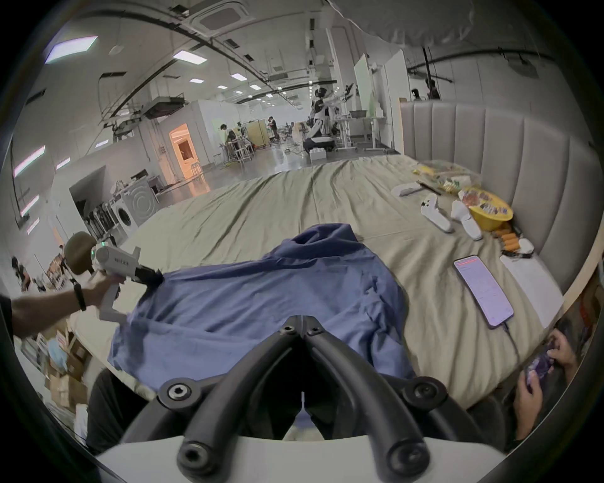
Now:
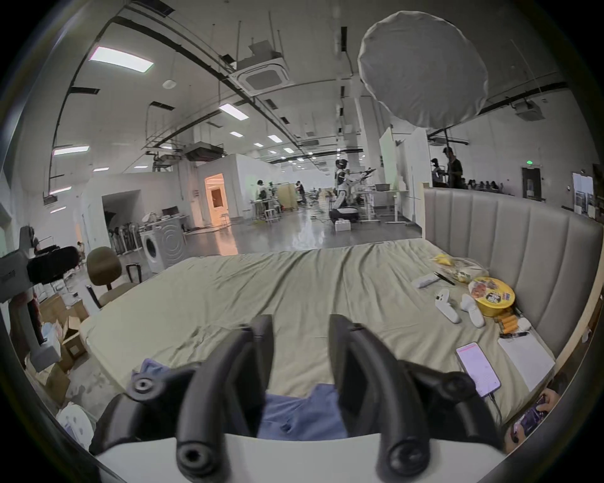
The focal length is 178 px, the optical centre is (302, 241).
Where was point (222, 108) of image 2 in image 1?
[176, 56]
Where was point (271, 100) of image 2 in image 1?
[231, 39]
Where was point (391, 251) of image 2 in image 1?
[367, 165]
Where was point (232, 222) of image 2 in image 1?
[204, 170]
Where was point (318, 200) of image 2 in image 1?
[291, 134]
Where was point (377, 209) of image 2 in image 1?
[353, 138]
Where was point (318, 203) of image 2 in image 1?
[292, 137]
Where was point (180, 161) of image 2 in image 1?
[140, 122]
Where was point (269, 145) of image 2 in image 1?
[234, 85]
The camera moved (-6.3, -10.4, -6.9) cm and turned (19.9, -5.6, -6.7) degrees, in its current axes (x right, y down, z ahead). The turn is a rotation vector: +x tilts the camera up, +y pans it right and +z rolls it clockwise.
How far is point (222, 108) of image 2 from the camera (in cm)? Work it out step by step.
Match in image 1: (176, 56)
Lens distortion: too large to triangulate
Estimated depth ≈ 331.5 cm
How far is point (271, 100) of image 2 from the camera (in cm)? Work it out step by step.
Match in image 1: (231, 39)
Lens distortion: too large to triangulate
Estimated depth ≈ 558.6 cm
